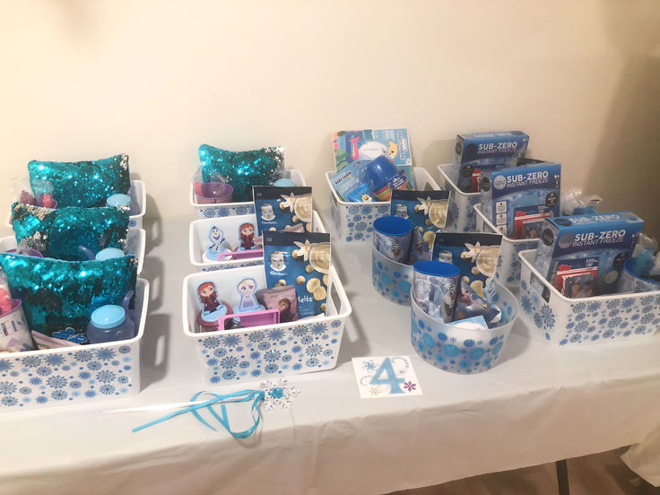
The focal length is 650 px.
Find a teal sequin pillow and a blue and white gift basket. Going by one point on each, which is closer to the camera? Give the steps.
Teal sequin pillow: pixel (69, 230), depth ~ 130.9 cm
Blue and white gift basket: pixel (366, 212), depth ~ 157.2 cm
Compare the depths: 130.9 < 157.2
Closer: teal sequin pillow
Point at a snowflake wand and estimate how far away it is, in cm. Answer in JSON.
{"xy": [256, 398], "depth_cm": 114.0}
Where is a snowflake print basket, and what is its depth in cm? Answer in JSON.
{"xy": [264, 340], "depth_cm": 113.3}
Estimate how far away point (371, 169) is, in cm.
161.4
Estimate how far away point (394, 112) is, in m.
1.69
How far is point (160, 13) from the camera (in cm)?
143.4
